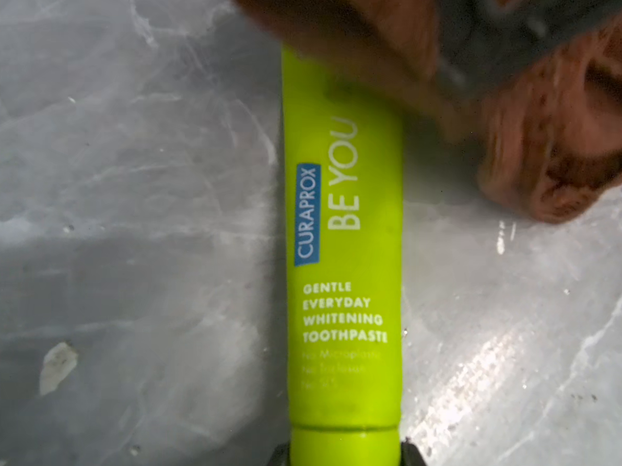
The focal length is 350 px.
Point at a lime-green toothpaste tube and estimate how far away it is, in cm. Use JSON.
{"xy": [342, 127], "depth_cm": 9.8}
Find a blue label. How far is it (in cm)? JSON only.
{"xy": [307, 171], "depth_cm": 9.7}
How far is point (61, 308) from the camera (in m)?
0.104
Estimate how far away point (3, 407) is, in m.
0.096
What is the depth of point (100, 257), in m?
0.108
